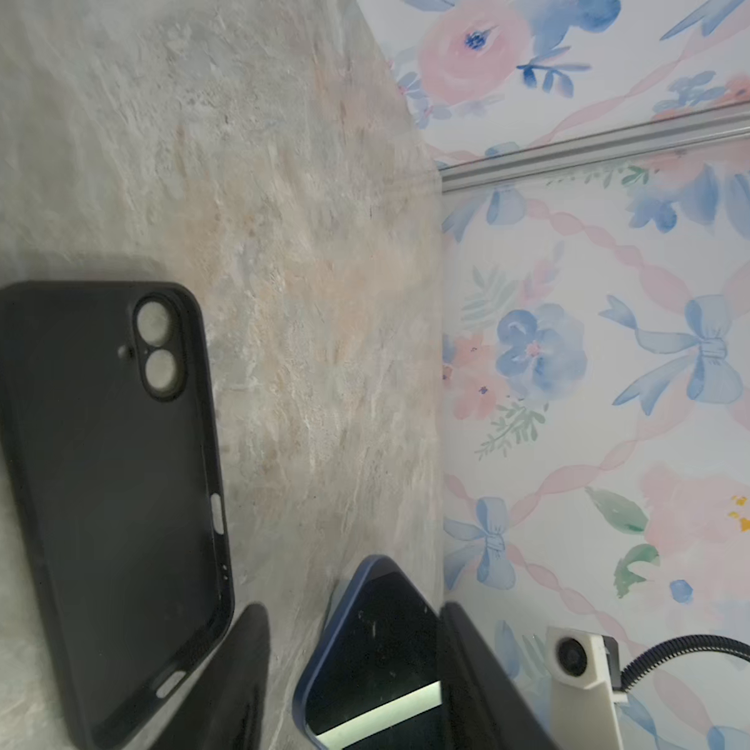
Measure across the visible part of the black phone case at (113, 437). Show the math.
True span ~ 15.0 cm
Edges: (80, 281), (165, 680)
Apparent span = sqrt((165 - 80)**2 + (680 - 281)**2) = 408 px
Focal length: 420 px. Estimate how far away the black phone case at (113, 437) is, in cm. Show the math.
Distance from the camera = focal length * true span / apparent span = 420 * 15.0 / 408 = 15.4 cm
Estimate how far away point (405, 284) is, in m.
0.490
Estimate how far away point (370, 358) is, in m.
0.386
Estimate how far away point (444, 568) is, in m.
0.742
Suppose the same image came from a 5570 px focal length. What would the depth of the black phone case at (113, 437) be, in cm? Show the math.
Distance from the camera = focal length * true span / apparent span = 5570 * 15.0 / 408 = 204.8 cm
